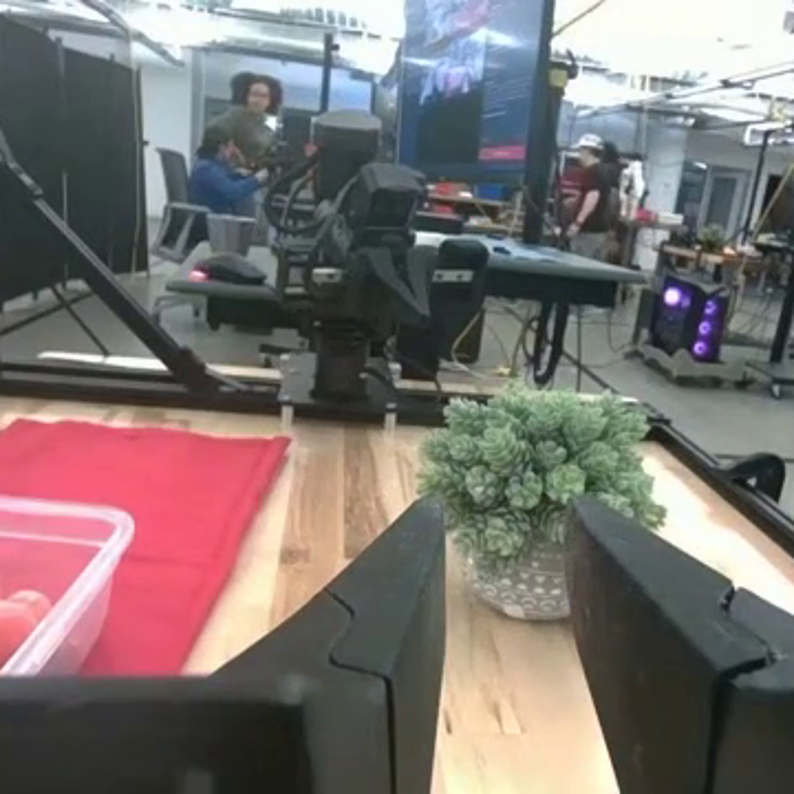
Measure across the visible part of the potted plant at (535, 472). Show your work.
True size ≈ 13.8 cm
Endpoints: (519, 389), (565, 616)
Size in pixels = √((565 − 519)² + (616 − 389)²) = 232 px
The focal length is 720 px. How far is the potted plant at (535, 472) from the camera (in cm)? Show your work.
Depth = focal length × true size ÷ size in pixels = 720 × 13.8 ÷ 232 = 42.8 cm
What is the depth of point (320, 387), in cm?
76.8
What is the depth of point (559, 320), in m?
1.538
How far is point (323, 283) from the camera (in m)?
0.600
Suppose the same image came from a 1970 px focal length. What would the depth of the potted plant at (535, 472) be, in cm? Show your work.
Depth = focal length × true size ÷ size in pixels = 1970 × 13.8 ÷ 232 = 117.2 cm
